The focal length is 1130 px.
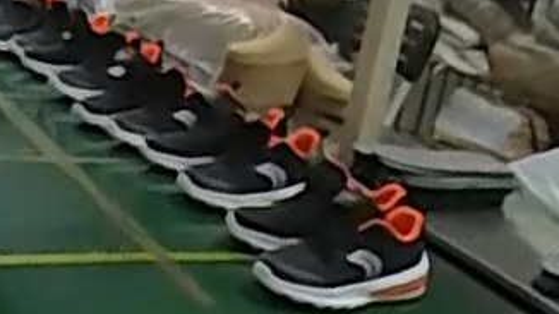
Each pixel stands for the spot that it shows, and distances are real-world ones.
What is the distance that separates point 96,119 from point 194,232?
33.4 centimetres

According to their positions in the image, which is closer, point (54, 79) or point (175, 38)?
point (54, 79)

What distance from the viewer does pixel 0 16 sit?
2.19 meters

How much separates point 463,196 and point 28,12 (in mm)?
956

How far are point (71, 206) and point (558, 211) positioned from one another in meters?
0.66

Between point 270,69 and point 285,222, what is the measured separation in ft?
1.53

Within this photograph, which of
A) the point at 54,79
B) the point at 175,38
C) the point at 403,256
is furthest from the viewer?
the point at 175,38

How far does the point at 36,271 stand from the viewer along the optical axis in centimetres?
114.7

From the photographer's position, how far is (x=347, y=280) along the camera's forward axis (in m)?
1.22

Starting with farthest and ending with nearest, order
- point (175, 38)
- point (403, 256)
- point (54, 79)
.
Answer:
point (175, 38) → point (54, 79) → point (403, 256)

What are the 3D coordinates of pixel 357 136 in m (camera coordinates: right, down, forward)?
(0.111, -0.029, 1.664)

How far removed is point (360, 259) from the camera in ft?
4.05

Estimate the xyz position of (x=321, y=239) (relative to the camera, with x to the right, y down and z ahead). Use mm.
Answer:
(45, 90, 1238)

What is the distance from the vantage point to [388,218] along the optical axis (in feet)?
4.16

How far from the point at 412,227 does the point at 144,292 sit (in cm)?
31.5

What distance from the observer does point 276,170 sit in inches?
57.02

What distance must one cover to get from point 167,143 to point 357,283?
44.0cm

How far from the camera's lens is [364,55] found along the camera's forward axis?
1.72 m

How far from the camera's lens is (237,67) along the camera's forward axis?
1.77m

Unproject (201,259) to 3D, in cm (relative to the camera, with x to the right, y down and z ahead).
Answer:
(-9.1, 12.1, 132.5)

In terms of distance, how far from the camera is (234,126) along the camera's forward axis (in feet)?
5.09

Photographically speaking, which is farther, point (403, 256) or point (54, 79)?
point (54, 79)
